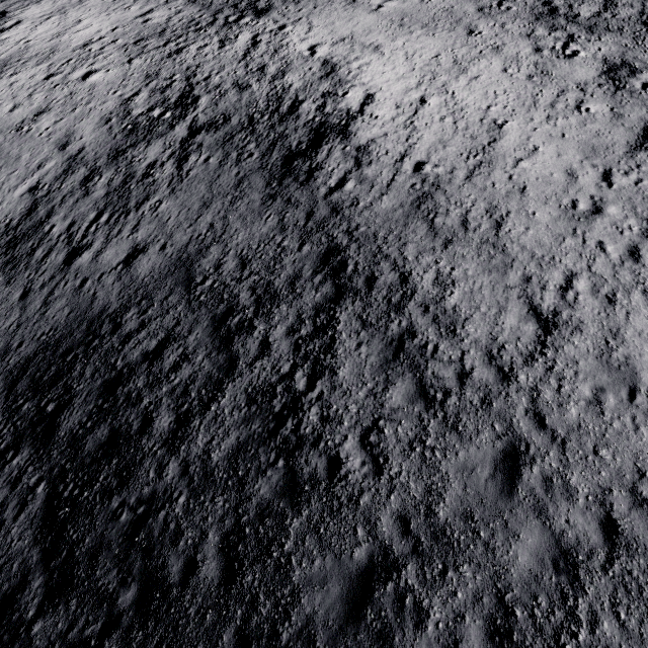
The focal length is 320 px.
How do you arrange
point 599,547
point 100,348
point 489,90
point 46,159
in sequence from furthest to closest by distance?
point 46,159 → point 489,90 → point 100,348 → point 599,547

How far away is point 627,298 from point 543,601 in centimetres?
826

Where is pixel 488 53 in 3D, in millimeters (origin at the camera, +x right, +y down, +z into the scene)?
(9545, -15713, 18797)

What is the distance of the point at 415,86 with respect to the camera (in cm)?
1730

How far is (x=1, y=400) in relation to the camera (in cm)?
1127

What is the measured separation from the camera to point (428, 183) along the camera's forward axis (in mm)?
12906

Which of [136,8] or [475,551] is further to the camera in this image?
[136,8]

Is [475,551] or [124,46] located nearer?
[475,551]

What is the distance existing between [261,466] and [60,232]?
14467mm

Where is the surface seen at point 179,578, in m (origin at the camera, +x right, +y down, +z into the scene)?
(-3.41, 6.01, 7.65)

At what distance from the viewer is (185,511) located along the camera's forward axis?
8.34 m

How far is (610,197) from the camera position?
38.3 feet

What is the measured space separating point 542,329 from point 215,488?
994cm

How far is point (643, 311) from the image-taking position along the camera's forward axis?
914 cm

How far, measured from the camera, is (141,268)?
42.2 ft

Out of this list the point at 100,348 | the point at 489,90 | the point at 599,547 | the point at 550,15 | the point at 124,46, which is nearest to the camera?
the point at 599,547

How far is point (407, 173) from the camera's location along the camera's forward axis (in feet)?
43.9

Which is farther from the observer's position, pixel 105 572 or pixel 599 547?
pixel 105 572

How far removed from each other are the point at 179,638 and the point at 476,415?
8452 millimetres

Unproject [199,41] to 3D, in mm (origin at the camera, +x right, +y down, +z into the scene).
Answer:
(-8960, -20444, 23406)

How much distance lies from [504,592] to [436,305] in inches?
272

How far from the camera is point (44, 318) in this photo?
12.6 metres

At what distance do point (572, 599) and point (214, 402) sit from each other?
9244 millimetres
